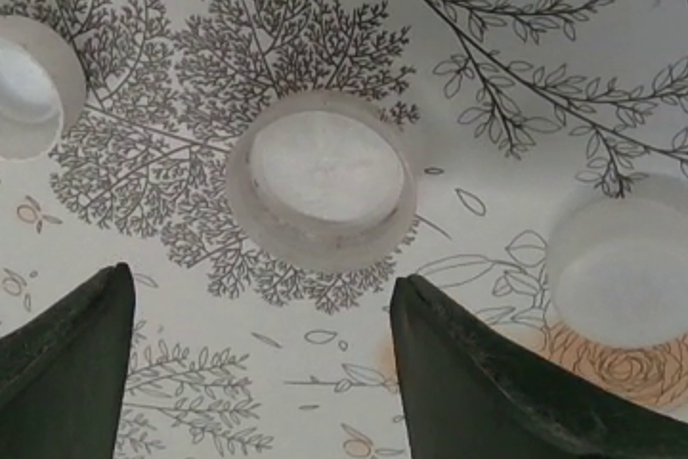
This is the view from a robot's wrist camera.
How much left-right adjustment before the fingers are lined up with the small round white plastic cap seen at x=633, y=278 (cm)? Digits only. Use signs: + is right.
+8
